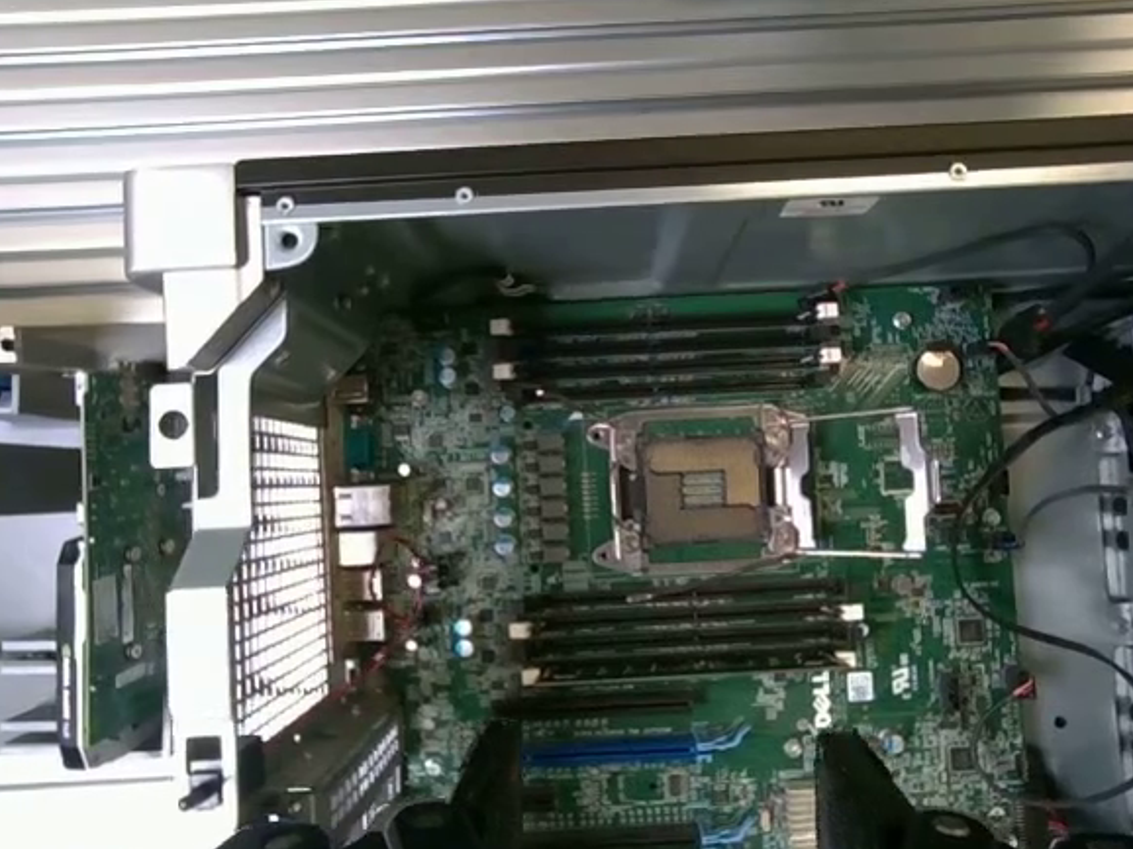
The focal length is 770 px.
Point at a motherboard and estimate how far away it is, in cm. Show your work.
Position in the image: (643, 530)
Opposite edges: (346, 609), (957, 593)
Size in the image = sqrt((957 - 346)^2 + (609 - 593)^2) = 611 px
Physical size: about 27.7 cm
Depth = focal length * physical size / size in the image = 770 * 27.7 / 611 = 34.9 cm
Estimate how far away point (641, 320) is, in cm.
36.0
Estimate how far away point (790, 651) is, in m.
0.348
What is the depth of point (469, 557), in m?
0.356
